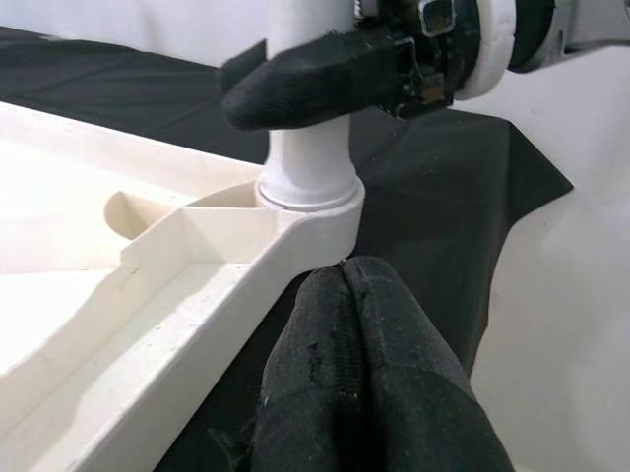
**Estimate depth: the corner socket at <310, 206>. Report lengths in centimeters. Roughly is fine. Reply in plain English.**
The corner socket at <310, 206> sits 22 cm from the camera.

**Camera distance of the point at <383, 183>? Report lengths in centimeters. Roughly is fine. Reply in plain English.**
In camera coordinates, the point at <383, 183> has a depth of 34 cm.

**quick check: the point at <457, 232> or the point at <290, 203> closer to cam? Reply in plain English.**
Looking at the point at <457, 232> and the point at <290, 203>, what sits nearer the lens is the point at <290, 203>.

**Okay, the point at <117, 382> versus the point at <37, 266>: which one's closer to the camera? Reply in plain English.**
Looking at the point at <117, 382> and the point at <37, 266>, what sits nearer the lens is the point at <117, 382>.

